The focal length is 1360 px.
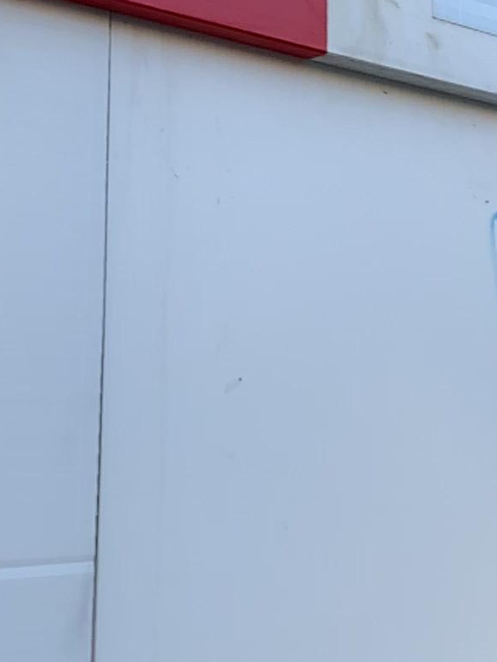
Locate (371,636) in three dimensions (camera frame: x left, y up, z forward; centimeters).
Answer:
(-8, -19, 84)

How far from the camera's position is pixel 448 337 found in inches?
35.3

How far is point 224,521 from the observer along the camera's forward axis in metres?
0.77

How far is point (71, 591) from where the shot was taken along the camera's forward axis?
699mm

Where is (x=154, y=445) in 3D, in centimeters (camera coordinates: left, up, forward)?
(5, -6, 74)

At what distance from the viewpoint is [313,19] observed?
2.63 feet

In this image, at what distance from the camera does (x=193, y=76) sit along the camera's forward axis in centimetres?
77

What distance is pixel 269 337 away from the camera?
0.80 meters

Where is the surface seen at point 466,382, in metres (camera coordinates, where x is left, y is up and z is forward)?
(-0.15, -0.03, 0.91)

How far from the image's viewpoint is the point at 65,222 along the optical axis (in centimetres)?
71

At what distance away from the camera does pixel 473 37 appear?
0.90m

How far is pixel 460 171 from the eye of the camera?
0.91 metres
